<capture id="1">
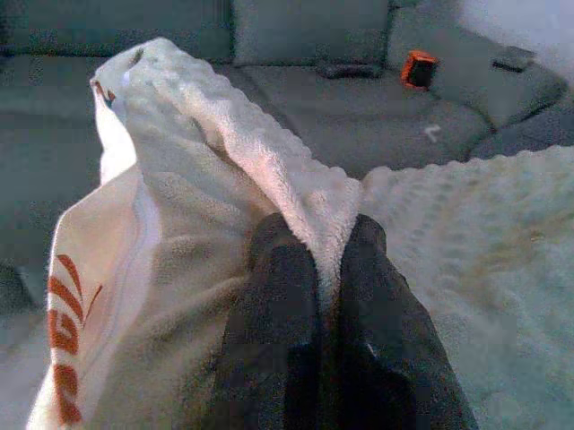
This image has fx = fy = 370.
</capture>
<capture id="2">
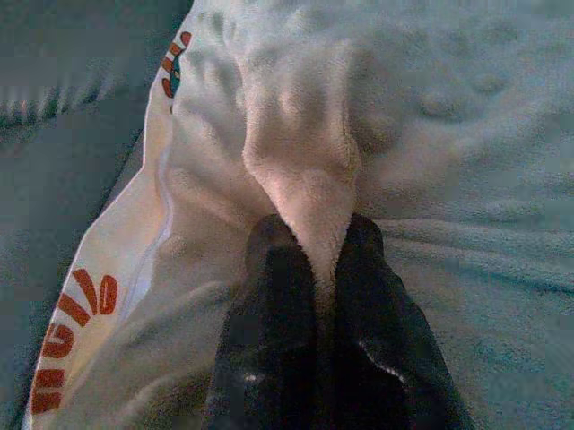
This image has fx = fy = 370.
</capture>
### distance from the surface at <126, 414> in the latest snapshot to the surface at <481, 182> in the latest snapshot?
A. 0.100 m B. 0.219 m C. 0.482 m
A. 0.100 m

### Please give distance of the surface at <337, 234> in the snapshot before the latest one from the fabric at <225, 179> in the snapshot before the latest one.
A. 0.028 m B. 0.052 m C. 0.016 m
B. 0.052 m

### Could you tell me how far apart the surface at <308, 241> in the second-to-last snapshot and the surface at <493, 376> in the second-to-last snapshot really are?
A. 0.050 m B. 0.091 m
A. 0.050 m

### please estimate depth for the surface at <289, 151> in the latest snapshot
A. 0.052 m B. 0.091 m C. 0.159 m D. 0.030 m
B. 0.091 m

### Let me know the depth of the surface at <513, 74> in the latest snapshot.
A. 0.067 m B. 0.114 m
B. 0.114 m

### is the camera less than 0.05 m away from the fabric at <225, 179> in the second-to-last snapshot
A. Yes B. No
B. No

